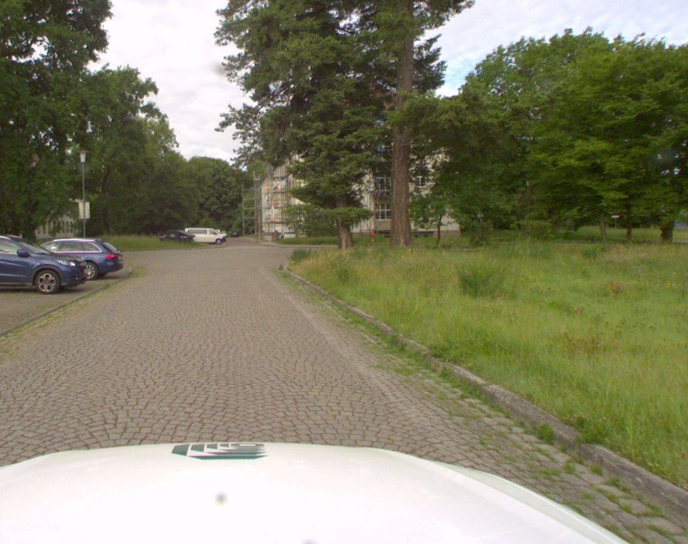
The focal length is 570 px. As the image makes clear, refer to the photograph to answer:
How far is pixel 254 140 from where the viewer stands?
30.3 metres

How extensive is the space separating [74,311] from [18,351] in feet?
14.7

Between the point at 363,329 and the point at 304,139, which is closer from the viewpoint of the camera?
the point at 363,329

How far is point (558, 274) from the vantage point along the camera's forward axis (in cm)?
1581

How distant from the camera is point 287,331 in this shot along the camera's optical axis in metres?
8.98

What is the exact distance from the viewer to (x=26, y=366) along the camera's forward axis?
20.0ft

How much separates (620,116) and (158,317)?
35.1 metres

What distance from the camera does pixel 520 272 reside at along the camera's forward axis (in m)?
15.2

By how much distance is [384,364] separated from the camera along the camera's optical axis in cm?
718

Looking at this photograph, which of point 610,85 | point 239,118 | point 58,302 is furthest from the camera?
point 610,85

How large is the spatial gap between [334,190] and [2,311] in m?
17.7

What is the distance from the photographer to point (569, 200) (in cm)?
3873

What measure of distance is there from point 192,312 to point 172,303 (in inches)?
60.7

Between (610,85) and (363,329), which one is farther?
(610,85)

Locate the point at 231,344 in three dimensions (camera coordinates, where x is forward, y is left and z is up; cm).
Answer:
(759, 156, -97)

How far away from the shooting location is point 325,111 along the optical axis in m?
26.4

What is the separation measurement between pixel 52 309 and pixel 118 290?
434cm

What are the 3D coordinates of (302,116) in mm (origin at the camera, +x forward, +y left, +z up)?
(28269, 2271, 7702)

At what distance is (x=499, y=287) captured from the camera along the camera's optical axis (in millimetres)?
11904

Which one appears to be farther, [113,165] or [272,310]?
[113,165]

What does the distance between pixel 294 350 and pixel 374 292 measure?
4552 millimetres

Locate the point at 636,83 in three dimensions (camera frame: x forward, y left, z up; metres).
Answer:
(34.65, -15.19, 10.21)

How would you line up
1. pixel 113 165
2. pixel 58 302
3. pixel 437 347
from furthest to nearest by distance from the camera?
1. pixel 113 165
2. pixel 58 302
3. pixel 437 347
